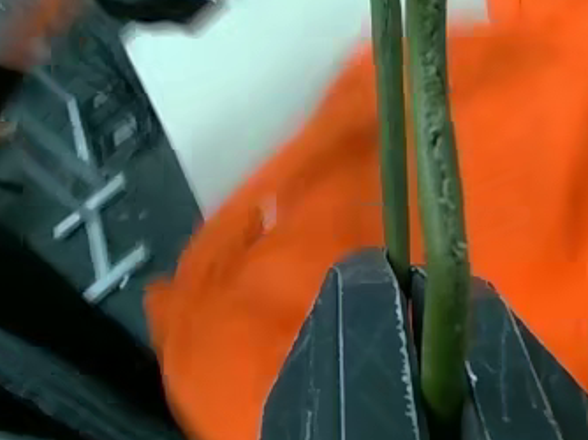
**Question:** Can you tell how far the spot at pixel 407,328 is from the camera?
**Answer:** 0.072m

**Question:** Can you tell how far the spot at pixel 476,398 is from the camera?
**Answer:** 0.062m

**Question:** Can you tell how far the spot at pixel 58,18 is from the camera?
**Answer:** 0.344m

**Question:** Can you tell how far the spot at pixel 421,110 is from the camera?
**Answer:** 0.065m

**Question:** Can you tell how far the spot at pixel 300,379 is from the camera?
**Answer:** 0.068m

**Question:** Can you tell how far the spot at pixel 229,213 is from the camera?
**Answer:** 0.366m

